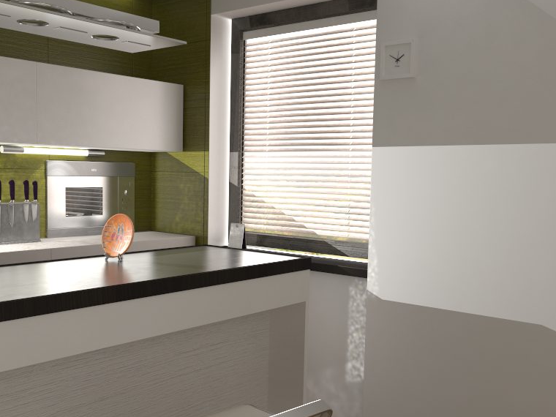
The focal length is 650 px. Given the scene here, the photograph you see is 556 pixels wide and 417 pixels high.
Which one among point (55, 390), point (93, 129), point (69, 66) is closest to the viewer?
point (55, 390)

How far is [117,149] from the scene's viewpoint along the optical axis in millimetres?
4078

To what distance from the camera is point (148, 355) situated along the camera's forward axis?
8.02 feet

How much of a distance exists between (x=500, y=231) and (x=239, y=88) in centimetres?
198

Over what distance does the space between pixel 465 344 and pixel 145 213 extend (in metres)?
2.38

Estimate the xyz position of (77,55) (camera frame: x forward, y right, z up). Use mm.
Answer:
(3986, -1231, 942)

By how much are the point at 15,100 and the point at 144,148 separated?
34.6 inches

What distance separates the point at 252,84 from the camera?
163 inches

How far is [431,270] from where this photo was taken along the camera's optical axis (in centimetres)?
308

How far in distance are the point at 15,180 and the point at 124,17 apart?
171 cm

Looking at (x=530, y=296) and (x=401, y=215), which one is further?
(x=401, y=215)

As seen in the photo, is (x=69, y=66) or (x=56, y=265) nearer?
(x=56, y=265)

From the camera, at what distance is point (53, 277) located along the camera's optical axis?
2203mm

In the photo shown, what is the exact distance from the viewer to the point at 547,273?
2758 mm

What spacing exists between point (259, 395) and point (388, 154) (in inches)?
51.7

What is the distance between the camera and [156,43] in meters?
2.48

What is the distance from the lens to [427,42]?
307cm

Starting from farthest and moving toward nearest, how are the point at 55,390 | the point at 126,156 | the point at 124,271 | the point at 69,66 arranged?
1. the point at 126,156
2. the point at 69,66
3. the point at 124,271
4. the point at 55,390

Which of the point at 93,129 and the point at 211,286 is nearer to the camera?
the point at 211,286

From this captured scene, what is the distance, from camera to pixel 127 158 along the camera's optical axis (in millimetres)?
4317

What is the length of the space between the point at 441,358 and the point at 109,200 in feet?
7.61

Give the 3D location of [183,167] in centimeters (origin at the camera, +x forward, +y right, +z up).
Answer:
(428, -63, 27)

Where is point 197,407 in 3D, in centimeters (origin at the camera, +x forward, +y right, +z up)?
(266, -34, -83)
